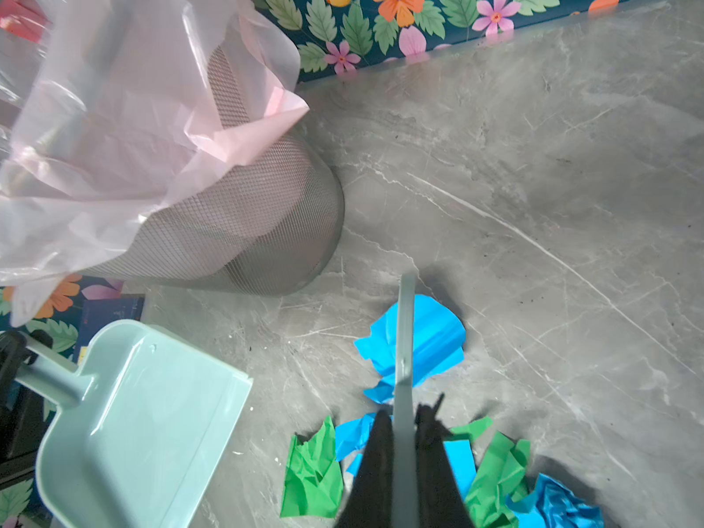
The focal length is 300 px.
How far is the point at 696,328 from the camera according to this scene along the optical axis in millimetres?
215

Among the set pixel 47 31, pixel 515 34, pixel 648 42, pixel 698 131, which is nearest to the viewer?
pixel 47 31

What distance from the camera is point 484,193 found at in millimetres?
332

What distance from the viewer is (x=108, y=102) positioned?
0.585 feet

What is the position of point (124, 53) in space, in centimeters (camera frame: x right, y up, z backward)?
(-12.0, 10.6, -17.6)

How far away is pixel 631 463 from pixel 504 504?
112 mm

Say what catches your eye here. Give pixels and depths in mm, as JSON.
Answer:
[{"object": "dustpan", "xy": [137, 425], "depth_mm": 237}, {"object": "brush handle", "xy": [405, 329], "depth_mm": 120}]

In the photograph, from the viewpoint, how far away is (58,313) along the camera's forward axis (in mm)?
635

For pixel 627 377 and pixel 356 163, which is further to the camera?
pixel 356 163

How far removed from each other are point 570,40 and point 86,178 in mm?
486

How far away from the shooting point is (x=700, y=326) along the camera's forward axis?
21.4 cm

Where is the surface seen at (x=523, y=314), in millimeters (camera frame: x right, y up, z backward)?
(178, -49, -285)

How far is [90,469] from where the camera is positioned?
0.242 metres

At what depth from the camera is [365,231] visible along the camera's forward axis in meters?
0.401

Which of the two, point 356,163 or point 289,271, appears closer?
point 289,271

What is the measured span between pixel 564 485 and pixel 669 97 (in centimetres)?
37.5

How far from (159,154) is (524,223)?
32.7 centimetres

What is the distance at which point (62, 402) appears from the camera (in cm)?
23.5
